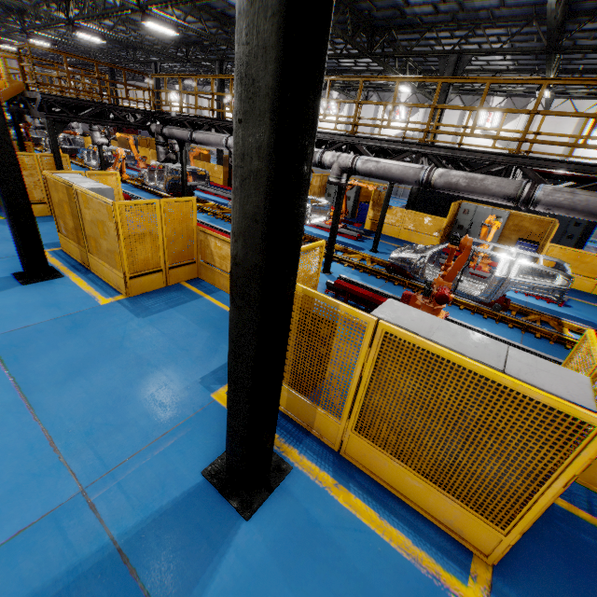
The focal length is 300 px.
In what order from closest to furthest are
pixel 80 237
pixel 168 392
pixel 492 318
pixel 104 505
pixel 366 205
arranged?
pixel 104 505 → pixel 168 392 → pixel 80 237 → pixel 492 318 → pixel 366 205

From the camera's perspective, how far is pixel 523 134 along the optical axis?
243 inches

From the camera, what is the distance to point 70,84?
10.8 m

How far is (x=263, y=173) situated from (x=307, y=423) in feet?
12.3

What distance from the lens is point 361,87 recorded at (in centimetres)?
779

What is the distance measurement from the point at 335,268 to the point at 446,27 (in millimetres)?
12095

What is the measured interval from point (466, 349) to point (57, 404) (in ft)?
18.2

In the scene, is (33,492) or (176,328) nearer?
(33,492)

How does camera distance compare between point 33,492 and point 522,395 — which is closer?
point 522,395

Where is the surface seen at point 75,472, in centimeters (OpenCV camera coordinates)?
(-270, 210, 361)

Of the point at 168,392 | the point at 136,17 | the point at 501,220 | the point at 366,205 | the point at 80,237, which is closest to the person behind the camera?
the point at 168,392

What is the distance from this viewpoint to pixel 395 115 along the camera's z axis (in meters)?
28.5

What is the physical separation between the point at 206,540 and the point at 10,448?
279cm

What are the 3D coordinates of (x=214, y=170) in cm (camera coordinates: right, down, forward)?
(-644, -979, 2278)

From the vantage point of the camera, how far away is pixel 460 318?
8508mm

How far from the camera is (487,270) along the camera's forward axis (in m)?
11.2

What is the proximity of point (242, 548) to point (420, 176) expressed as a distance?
758 centimetres

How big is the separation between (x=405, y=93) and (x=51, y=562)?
35170 millimetres

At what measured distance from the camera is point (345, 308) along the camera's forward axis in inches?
136

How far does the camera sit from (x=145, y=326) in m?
6.33

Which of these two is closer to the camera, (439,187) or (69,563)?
(69,563)

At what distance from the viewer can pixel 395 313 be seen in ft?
11.6

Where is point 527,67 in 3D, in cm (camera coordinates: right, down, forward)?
(1307, -1317, 1703)
